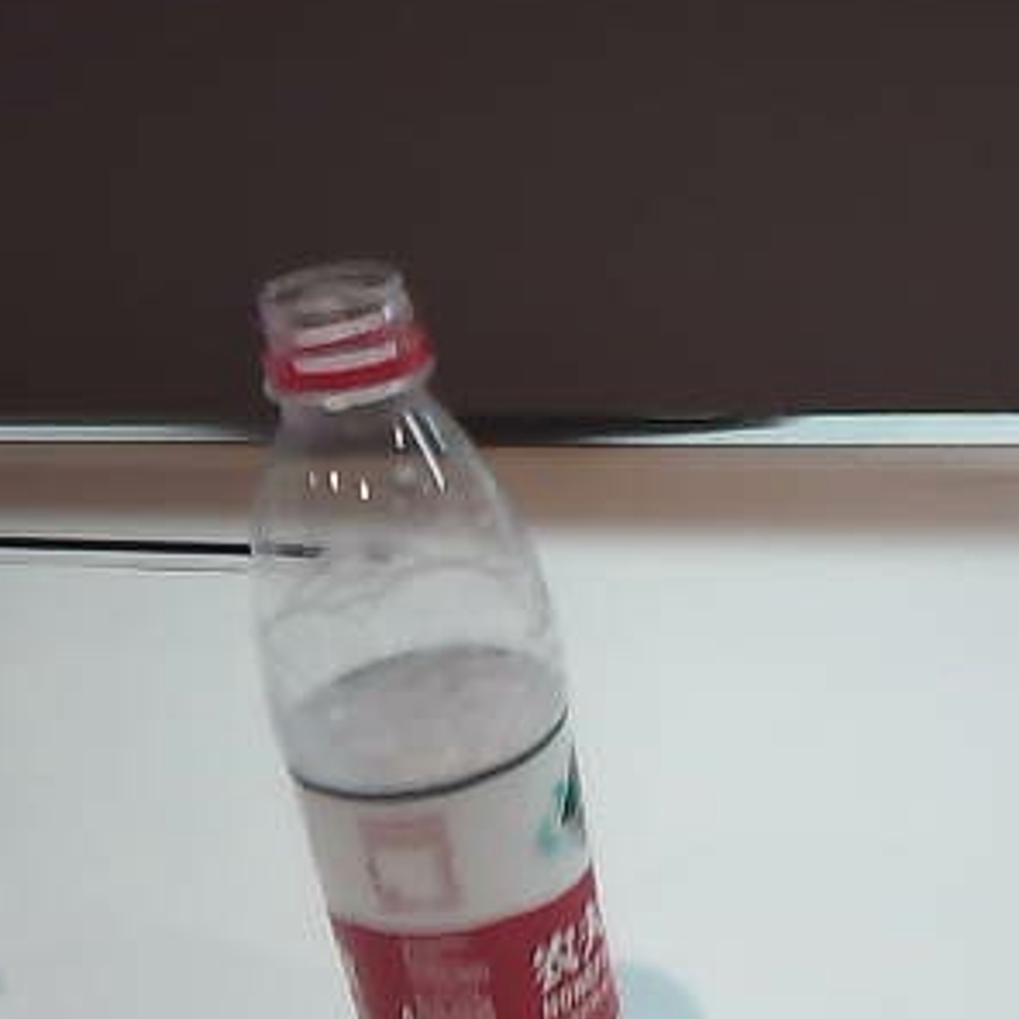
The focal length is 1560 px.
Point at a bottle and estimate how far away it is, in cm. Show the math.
Position in the image: (438, 762)
Opposite edges: (291, 771), (568, 702)
Size in pixels = √((568 - 291)² + (771 - 702)²) = 285 px
Actual size ≈ 6.0 cm
Depth = focal length × actual size / size in pixels = 1560 × 6.0 / 285 = 32.8 cm
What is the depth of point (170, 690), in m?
0.644
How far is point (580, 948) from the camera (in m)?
0.361
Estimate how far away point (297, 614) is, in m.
0.315
